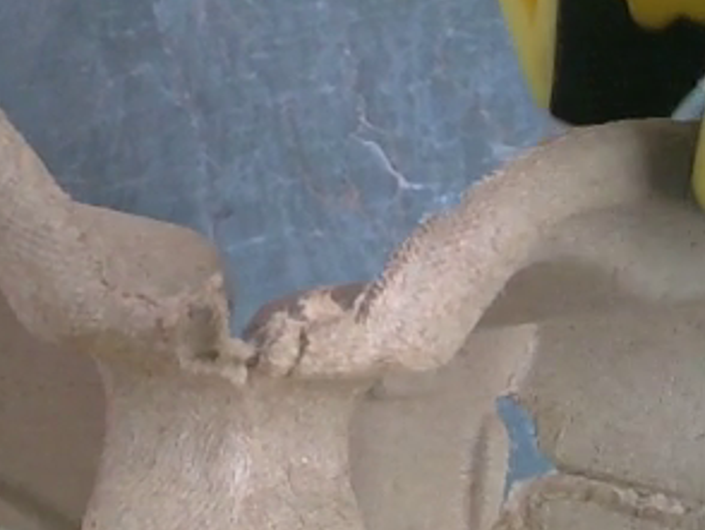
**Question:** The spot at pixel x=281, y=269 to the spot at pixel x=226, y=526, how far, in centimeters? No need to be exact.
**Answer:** Roughly 39 centimeters.

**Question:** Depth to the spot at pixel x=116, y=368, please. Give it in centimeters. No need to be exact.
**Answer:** Maybe 8 centimeters.

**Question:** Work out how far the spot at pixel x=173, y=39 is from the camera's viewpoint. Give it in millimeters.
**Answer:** About 518 millimeters from the camera.

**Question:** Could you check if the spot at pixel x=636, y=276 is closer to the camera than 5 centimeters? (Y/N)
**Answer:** N

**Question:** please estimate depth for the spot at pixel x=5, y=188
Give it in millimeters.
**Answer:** About 74 millimeters.

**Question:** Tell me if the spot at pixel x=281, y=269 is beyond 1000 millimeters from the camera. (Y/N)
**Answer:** N

